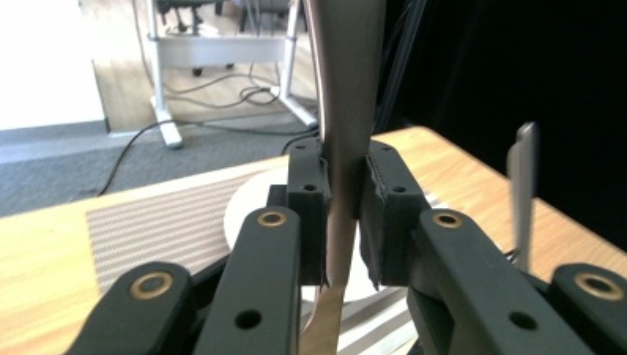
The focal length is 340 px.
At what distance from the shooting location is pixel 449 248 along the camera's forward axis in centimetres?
6.4

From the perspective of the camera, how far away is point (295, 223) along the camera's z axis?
72 millimetres

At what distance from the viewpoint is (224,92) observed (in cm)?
224.5

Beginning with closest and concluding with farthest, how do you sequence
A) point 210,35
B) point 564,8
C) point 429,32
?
point 564,8, point 429,32, point 210,35

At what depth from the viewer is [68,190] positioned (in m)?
1.301

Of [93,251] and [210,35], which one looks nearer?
[93,251]

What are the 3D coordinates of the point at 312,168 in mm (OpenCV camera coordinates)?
(0, -2, 88)

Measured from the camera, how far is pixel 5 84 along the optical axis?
1.422 m

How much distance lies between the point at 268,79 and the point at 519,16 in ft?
5.713

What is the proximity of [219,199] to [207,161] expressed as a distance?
1.215m

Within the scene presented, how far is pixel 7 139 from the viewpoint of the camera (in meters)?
1.482

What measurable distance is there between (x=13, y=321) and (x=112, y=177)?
4.120 feet

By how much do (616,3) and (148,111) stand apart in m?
1.963

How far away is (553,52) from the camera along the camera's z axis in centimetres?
100.1

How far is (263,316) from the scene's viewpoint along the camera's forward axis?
0.165ft

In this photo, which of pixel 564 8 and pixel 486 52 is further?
pixel 486 52

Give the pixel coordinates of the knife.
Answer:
[344, 127]

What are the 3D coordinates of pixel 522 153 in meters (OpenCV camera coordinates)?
(0.143, -0.016, 0.230)
